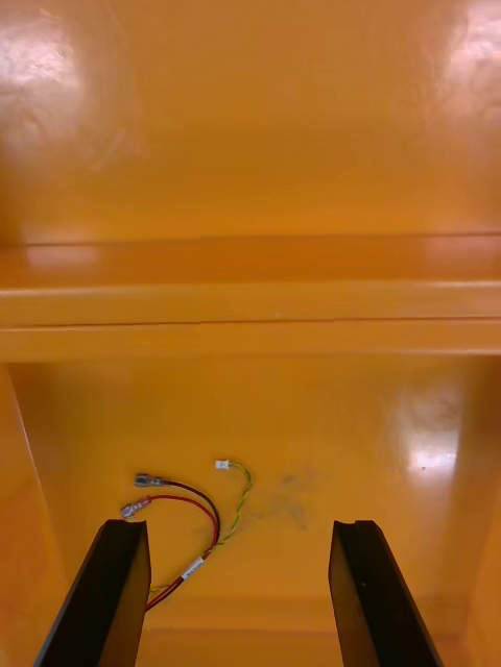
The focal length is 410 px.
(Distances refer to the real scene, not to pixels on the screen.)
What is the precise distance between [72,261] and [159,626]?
296mm

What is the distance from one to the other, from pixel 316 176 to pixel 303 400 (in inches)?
4.79

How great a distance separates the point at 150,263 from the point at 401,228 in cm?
12.1

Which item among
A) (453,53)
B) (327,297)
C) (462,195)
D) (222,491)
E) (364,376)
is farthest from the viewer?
(222,491)

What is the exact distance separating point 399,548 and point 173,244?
0.832ft

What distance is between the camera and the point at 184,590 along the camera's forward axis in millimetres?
302

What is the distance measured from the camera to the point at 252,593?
302mm

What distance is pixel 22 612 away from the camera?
0.823ft

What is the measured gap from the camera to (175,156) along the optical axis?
0.625 feet

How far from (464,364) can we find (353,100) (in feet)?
0.493

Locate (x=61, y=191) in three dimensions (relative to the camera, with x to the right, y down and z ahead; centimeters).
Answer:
(-8.7, -6.9, 19.7)

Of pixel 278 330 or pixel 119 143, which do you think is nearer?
pixel 278 330

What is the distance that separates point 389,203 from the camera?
19.7 centimetres

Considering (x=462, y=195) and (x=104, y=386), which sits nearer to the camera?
(x=462, y=195)

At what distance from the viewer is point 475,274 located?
14.9 cm

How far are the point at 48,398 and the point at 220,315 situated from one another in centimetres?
14.7

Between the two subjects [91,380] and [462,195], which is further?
[91,380]

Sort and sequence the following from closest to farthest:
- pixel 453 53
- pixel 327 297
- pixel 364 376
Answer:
pixel 327 297, pixel 453 53, pixel 364 376

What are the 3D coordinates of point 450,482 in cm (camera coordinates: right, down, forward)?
(13.3, 9.5, 26.0)

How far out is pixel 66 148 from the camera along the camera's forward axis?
190 millimetres

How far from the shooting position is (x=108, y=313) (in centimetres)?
15.3

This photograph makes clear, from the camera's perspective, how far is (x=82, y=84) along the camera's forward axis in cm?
18.0

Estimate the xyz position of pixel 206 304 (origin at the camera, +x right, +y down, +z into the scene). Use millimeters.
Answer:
(-13, -10, 151)
